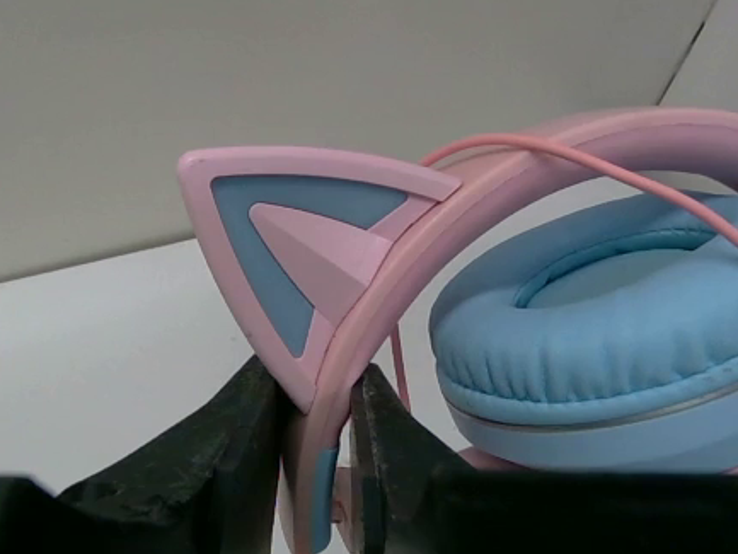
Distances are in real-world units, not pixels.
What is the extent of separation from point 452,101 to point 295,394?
27.96 inches

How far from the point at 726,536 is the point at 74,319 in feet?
2.38

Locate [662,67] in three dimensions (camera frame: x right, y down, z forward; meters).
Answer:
(0.387, -0.277, 0.902)

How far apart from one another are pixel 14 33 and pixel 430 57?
1.308ft

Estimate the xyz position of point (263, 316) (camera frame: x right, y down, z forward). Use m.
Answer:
(-0.019, 0.007, 0.120)

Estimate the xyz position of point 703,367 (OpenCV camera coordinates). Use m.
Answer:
(0.059, 0.016, 0.120)

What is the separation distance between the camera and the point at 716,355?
12.1 cm

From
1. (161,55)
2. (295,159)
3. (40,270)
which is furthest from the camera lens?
(40,270)

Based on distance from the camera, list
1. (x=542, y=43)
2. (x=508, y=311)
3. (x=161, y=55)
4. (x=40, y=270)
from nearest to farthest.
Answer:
(x=508, y=311) → (x=161, y=55) → (x=40, y=270) → (x=542, y=43)

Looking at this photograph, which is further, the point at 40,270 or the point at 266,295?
the point at 40,270

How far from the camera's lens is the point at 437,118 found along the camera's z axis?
0.79 m

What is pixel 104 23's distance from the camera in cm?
53.0

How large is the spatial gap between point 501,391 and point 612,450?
2.3 cm

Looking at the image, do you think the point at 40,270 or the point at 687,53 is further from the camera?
the point at 687,53

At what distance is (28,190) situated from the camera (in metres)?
0.62

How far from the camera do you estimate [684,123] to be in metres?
0.13

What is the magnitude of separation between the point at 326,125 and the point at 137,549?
710 millimetres

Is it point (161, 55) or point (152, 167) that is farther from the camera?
point (152, 167)

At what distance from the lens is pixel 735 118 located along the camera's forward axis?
136 millimetres

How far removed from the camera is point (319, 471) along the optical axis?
0.267 feet

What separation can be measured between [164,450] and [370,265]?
5.4 centimetres

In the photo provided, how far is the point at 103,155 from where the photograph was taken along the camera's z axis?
62.8cm

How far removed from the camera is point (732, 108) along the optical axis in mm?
852
